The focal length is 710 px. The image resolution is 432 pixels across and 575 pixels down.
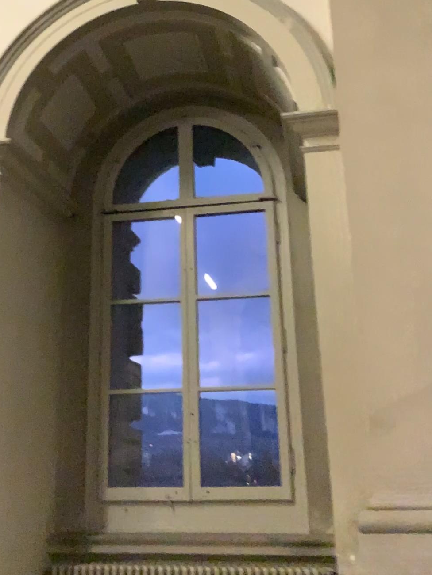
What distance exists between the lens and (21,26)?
4.18m

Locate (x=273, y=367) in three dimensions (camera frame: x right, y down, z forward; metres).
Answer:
(0.37, 0.51, 4.61)

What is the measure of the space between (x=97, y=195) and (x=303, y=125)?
5.40ft

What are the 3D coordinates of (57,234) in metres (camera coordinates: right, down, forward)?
(-1.07, -0.35, 4.72)

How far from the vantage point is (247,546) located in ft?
14.1

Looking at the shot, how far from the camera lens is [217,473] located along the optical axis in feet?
15.0

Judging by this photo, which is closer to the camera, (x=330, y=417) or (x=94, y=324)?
(x=330, y=417)

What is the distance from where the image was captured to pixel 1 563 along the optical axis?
3.76 meters

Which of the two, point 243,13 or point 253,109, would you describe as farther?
point 253,109

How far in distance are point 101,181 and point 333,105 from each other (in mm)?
1890

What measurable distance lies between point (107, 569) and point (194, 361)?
52.6 inches

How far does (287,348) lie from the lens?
15.1ft

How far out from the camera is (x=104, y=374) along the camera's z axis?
4761 mm

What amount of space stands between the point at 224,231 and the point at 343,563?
7.78 ft

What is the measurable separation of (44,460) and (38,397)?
40 centimetres

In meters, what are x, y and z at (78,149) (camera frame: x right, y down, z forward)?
(-0.96, -0.97, 4.85)

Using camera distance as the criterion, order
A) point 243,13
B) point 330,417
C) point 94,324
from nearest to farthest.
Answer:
point 330,417 → point 243,13 → point 94,324

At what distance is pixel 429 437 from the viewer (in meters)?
3.18

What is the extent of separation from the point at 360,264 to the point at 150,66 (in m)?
2.14

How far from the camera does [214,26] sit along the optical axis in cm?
411

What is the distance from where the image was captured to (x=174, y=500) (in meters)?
4.55

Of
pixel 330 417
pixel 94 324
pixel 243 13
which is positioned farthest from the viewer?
pixel 94 324
